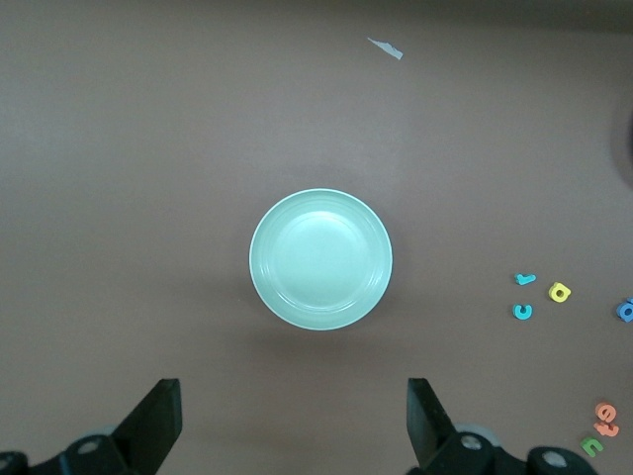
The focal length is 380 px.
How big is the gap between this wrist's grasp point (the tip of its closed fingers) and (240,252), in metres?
0.410

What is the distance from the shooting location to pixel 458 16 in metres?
0.529

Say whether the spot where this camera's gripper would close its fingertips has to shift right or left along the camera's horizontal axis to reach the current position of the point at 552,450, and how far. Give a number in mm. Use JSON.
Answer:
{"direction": "right", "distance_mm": 70}

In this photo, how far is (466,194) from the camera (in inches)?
21.49

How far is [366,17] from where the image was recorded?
20.90 inches

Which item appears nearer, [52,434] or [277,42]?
[277,42]

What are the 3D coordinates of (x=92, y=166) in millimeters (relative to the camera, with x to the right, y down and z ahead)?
(-330, -109, 553)

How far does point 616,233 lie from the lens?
1.791 ft

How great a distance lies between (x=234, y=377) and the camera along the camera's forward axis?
1.879ft

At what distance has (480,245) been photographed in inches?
21.69

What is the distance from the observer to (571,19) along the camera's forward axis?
1.727ft

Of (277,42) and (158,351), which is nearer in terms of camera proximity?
(277,42)

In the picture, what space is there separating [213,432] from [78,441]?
0.539 metres

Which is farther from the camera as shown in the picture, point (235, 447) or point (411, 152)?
point (235, 447)

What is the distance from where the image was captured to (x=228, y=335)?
568mm

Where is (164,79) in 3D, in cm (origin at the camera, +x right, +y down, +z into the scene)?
(-22.0, -23.1, 54.1)

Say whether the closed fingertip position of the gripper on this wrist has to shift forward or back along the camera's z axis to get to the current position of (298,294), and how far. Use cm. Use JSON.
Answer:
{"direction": "forward", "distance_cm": 38.9}

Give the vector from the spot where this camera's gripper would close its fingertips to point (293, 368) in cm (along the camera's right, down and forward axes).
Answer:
(-2.9, 12.6, 40.6)

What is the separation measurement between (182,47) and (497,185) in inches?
19.19

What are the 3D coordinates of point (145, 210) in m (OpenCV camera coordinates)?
(-0.253, -0.046, 0.556)

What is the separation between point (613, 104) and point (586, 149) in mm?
71

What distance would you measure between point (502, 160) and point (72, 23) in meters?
0.640

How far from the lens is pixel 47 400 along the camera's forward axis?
581mm

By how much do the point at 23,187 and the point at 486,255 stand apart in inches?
26.88

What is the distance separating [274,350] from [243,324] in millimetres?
60
